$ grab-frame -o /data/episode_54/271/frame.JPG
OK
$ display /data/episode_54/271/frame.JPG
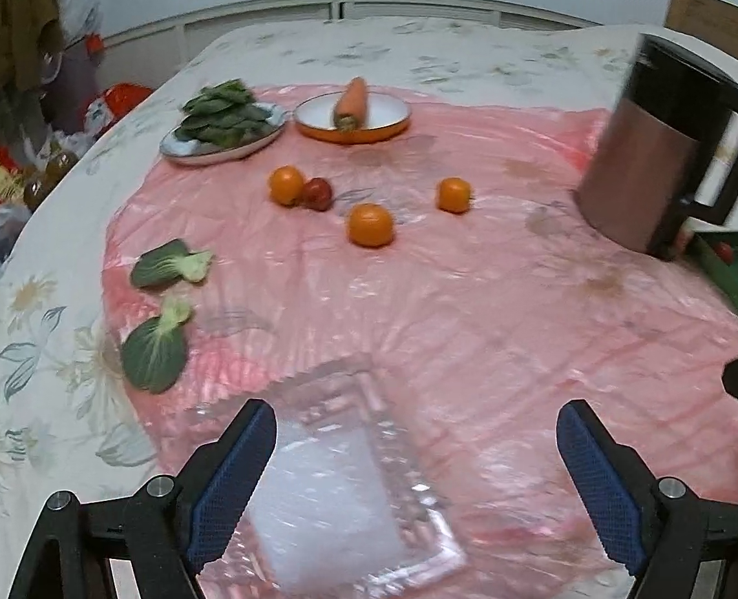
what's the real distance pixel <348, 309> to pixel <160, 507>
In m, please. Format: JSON {"value_m": 0.244}
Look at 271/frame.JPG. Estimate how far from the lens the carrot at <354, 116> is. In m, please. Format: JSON {"value_m": 0.474}
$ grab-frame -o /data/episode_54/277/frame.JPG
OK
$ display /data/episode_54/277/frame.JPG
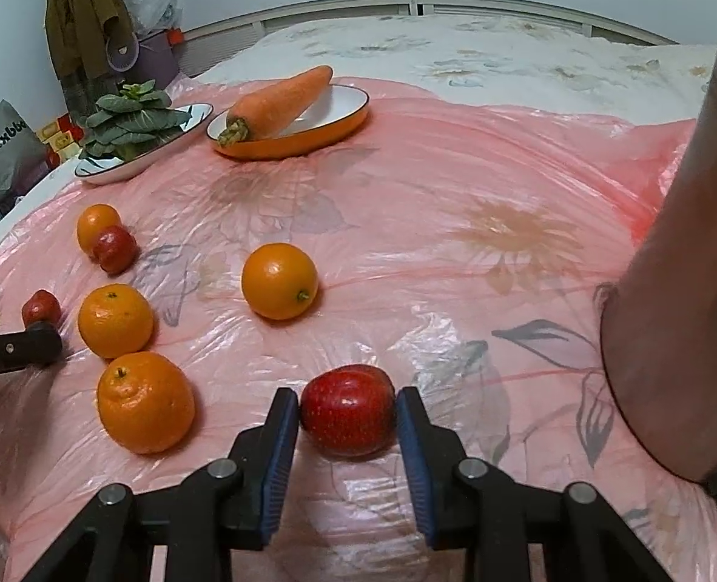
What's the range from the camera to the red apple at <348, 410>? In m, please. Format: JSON {"value_m": 0.112}
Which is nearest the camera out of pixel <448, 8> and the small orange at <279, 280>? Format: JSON {"value": "small orange at <279, 280>"}
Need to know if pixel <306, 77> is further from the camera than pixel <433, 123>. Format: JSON {"value": true}
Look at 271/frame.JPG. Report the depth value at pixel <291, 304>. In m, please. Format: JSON {"value_m": 0.308}
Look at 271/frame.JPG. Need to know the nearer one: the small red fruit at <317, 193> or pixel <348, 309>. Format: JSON {"value": "pixel <348, 309>"}
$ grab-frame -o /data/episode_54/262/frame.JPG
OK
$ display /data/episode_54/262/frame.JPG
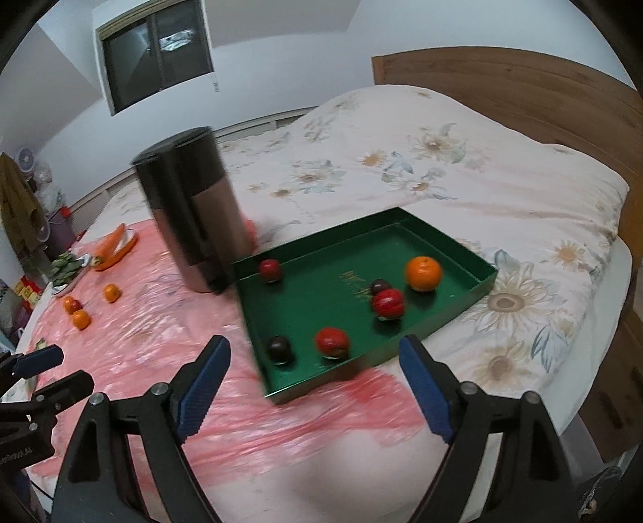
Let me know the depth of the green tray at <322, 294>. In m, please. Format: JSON {"value_m": 0.313}
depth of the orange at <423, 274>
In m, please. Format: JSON {"value_m": 0.267}
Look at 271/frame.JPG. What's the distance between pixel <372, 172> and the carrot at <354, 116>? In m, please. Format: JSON {"value_m": 0.100}
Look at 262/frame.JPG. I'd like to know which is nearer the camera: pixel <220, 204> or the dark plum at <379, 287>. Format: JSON {"value": "dark plum at <379, 287>"}
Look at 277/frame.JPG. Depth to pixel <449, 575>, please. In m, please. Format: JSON {"value_m": 0.091}
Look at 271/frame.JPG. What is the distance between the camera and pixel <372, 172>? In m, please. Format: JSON {"value_m": 0.439}
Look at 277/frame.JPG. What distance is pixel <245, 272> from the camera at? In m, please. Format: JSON {"value_m": 0.174}
